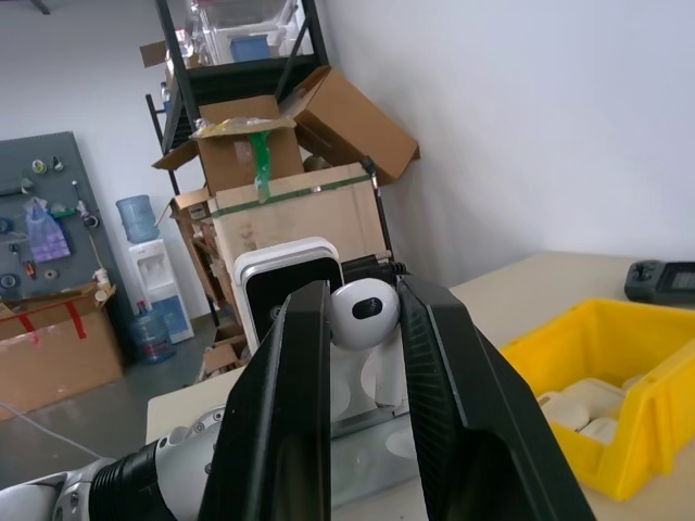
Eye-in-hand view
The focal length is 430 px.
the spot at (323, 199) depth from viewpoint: 1.035m
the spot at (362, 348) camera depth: 0.098m
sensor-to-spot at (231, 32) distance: 1.241m
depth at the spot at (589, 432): 0.314m
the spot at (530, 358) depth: 0.375m
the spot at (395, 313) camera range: 0.096m
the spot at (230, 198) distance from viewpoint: 0.952m
